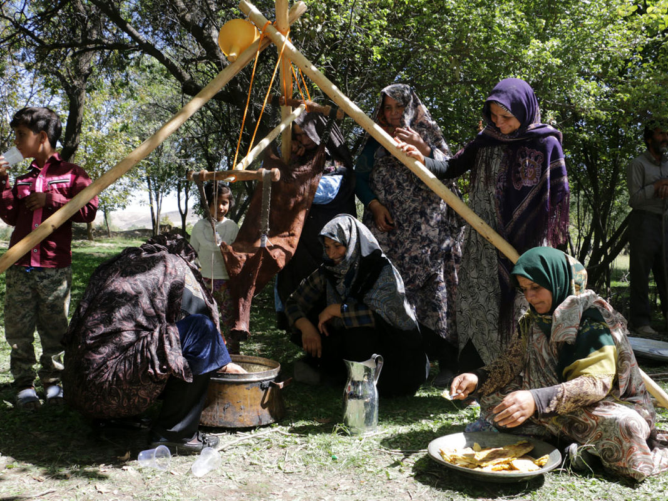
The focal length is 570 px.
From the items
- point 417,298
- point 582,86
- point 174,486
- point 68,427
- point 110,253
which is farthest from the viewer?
point 110,253

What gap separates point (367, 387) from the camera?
3.46m

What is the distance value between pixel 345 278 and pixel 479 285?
0.92m

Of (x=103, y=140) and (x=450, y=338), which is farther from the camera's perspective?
(x=103, y=140)

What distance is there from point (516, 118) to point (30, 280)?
3.28 metres

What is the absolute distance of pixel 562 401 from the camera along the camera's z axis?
2647 mm

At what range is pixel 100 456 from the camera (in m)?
3.09

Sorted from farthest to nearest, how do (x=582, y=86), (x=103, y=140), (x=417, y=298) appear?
(x=103, y=140) → (x=582, y=86) → (x=417, y=298)

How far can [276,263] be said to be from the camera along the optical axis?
4.19 meters

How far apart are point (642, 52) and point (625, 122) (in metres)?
1.62

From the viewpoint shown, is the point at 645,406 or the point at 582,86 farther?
the point at 582,86

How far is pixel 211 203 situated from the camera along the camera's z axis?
512cm

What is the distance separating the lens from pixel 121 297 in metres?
2.99

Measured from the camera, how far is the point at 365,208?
4550 millimetres

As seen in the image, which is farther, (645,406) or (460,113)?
(460,113)

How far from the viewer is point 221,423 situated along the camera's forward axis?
3.41 meters

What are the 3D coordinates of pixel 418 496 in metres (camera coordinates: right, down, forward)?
(0.39, 1.14, 2.65)

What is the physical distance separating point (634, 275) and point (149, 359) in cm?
561

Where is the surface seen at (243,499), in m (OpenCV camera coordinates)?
(-0.42, 1.15, 2.64)

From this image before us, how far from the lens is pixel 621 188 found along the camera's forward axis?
9823 mm

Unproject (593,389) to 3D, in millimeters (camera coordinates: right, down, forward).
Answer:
(1196, 641, 2659)

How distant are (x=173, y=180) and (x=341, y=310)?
22.2m

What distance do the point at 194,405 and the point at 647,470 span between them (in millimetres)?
2271
